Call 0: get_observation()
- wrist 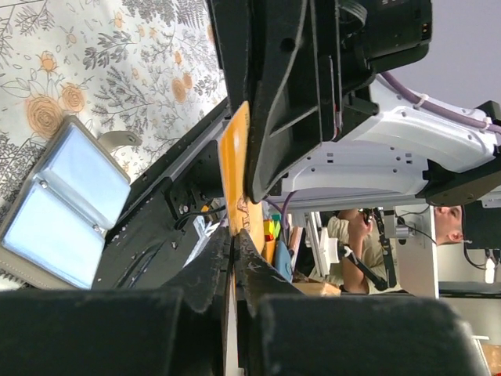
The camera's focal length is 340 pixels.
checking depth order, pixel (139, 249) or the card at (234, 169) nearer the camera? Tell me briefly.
The card at (234, 169).
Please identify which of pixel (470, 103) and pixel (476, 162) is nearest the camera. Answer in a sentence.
The closer one is pixel (476, 162).
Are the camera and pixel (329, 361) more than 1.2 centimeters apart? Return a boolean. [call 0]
true
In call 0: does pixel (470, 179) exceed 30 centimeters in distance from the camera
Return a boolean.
true
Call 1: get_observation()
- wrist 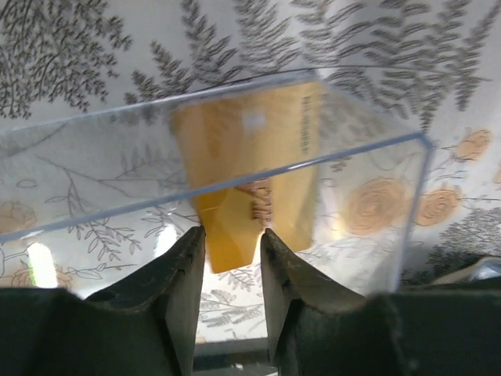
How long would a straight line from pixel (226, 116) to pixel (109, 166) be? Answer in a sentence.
My estimate is 5.1 centimeters.
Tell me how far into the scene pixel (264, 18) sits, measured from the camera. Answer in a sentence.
Pixel (264, 18) sits about 11.7 centimeters away.
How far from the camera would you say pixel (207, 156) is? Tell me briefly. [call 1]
Close to 14.0 centimeters.
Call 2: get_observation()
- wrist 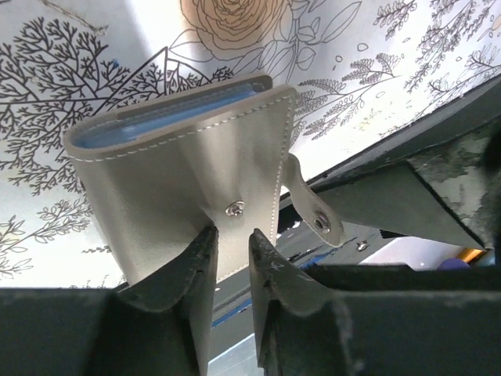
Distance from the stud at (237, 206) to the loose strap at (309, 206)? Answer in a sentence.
That's roughly 3.1 centimeters.
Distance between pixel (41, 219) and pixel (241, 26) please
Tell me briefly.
Roughly 9.6 centimeters in a straight line.
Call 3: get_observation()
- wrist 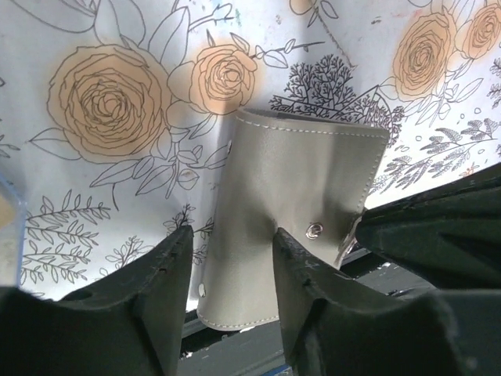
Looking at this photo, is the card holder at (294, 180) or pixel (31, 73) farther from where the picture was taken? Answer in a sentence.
The card holder at (294, 180) is more distant.
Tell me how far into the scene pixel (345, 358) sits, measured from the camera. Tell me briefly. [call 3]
Approximately 5.7 centimeters.
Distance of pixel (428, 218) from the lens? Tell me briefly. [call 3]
Around 11.5 centimeters.
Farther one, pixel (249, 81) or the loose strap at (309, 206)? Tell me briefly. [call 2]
Looks like the loose strap at (309, 206).
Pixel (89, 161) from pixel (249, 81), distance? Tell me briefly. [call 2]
Close to 6.2 centimeters.
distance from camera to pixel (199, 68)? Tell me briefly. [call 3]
12.1 centimeters from the camera.
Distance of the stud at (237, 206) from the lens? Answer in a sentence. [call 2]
I'd estimate 14.2 centimeters.
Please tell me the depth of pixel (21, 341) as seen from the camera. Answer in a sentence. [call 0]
The depth is 3.0 centimeters.
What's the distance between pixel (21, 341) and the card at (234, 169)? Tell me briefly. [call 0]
approx 11.2 centimeters
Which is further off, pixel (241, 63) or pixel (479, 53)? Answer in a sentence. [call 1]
Pixel (479, 53) is further.
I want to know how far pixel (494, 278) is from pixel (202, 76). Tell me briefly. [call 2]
Looks like 9.9 centimeters.
